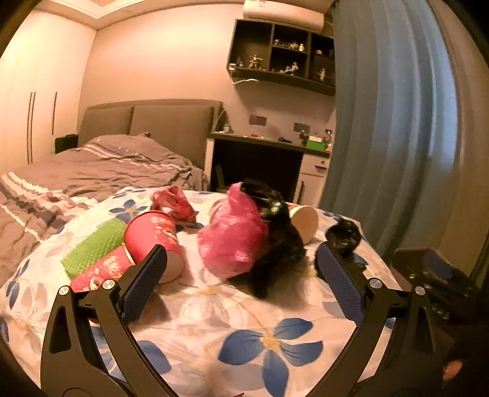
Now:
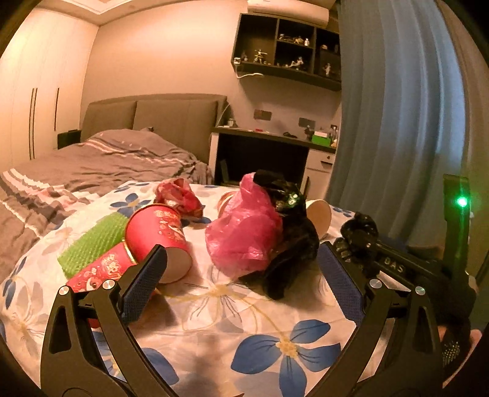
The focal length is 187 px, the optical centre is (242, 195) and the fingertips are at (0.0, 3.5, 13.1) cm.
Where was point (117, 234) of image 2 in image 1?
[117, 239]
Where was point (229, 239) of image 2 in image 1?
[217, 243]
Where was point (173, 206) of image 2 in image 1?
[168, 212]
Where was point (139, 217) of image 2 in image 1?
[137, 223]
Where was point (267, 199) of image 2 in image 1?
[253, 206]
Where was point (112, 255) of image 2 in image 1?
[113, 257]
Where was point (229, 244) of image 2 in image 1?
[218, 248]
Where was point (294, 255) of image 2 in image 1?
[275, 257]
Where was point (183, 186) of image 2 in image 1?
[178, 194]
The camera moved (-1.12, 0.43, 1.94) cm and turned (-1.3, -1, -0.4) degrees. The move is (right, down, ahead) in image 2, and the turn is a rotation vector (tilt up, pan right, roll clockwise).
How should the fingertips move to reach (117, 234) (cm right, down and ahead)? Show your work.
In image 1: (117, 239)
Lens distortion: too large to triangulate
Depth ≈ 20.0 cm
Right of the camera ≈ -16.3 cm
Down from the camera ≈ 5.2 cm
Offset = (right, down, depth) - fingertips = (-16.3, 5.2, 20.0) - (0.0, 3.5, 13.1) = (-16.3, 1.7, 6.9) cm
Between the fingers? no
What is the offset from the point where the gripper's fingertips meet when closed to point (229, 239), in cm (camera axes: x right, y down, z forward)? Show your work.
In image 1: (217, 243)
Lens distortion: small
With the camera's turn undone = (217, 243) rotated by (1.3, 1, 0.4) degrees = (220, 238)
Parallax in x = 220 - 229 = -9 px, too small to triangulate
Depth ≈ 18.3 cm
Right of the camera ≈ -1.3 cm
Down from the camera ≈ 4.5 cm
Offset = (right, down, depth) - fingertips = (-1.3, 4.5, 18.3) - (0.0, 3.5, 13.1) = (-1.3, 1.0, 5.2) cm
Between the fingers? no
